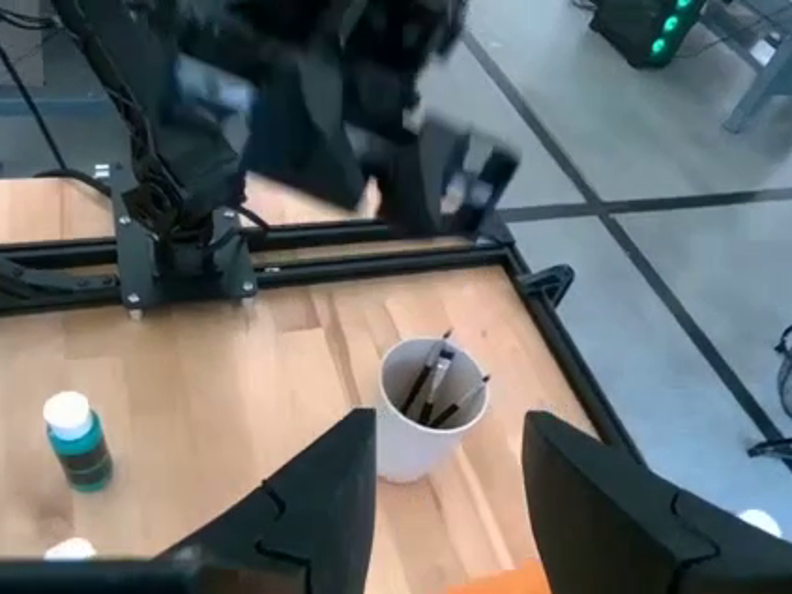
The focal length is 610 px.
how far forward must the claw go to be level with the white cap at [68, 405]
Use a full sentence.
Looking down the gripper's axis, the fingertips are behind the white cap at [68, 405] by 26.9cm.
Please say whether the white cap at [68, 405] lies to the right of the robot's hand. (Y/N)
N
